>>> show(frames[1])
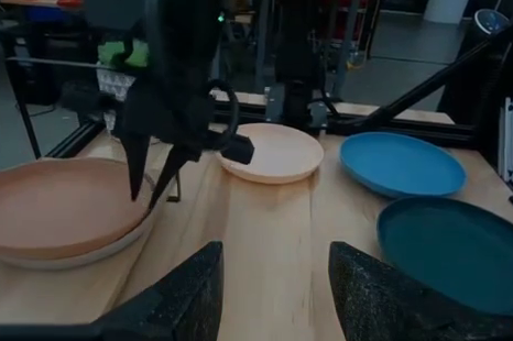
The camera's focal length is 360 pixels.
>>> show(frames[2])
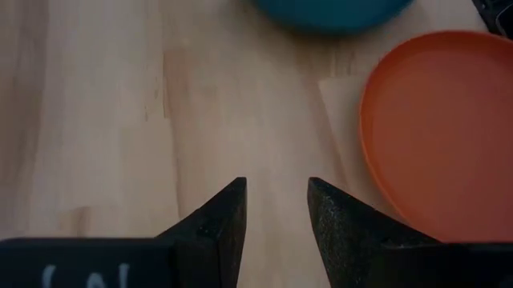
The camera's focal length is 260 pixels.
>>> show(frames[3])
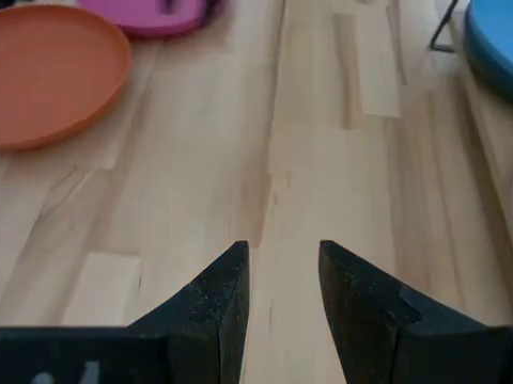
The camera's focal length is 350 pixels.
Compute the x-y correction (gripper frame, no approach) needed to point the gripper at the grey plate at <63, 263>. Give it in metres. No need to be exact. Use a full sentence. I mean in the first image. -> Aligning the claw with the grey plate at <63, 263> in the gripper's own frame takes 0.18 meters to the left and 0.11 meters down.
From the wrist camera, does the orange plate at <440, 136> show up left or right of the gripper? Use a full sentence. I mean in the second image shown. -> Compared with the jaws, the orange plate at <440, 136> is off to the right.
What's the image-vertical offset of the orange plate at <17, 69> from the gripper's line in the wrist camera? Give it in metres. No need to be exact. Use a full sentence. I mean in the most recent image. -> The up/down offset of the orange plate at <17, 69> from the tool axis, in the tool frame, is 0.05 meters up.
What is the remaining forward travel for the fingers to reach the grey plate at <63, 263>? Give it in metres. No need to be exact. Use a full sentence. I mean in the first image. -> In the gripper's forward direction, the gap from the tips to the grey plate at <63, 263> measures 0.18 meters.
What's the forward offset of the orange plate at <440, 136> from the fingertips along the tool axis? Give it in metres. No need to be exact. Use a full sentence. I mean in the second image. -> Along the gripper's pointing direction, the orange plate at <440, 136> lies ahead of the fingertips by 0.12 meters.
